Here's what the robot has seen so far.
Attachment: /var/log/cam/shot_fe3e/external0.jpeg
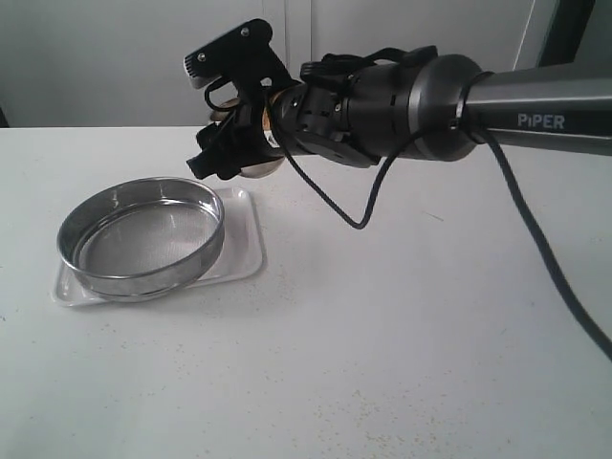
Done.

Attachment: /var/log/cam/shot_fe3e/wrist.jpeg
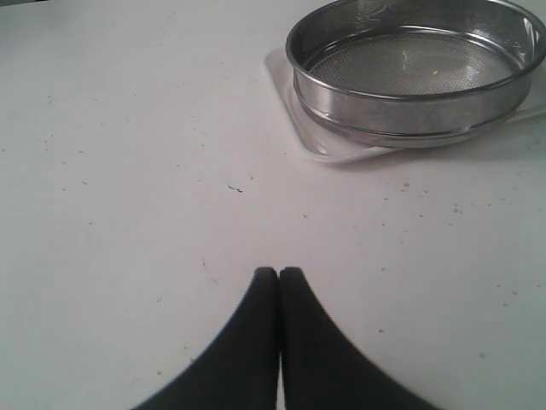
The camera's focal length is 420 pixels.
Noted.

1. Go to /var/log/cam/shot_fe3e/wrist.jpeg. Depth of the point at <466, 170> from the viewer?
~31.9 centimetres
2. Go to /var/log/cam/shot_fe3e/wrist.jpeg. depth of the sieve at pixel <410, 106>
~28.7 centimetres
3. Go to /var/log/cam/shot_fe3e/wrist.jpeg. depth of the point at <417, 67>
~40.6 centimetres
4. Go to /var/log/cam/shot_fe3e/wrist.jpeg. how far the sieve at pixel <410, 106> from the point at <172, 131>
~21.3 centimetres
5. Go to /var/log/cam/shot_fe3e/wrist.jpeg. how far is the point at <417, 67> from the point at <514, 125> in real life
~10.4 centimetres
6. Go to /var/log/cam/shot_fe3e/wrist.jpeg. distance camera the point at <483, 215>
~28.5 centimetres
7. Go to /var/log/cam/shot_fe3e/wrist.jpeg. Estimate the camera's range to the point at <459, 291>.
~24.6 centimetres
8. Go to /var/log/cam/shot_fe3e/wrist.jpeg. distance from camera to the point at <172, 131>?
~39.1 centimetres
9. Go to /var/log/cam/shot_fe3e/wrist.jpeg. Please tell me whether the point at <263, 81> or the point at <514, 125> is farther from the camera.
the point at <263, 81>
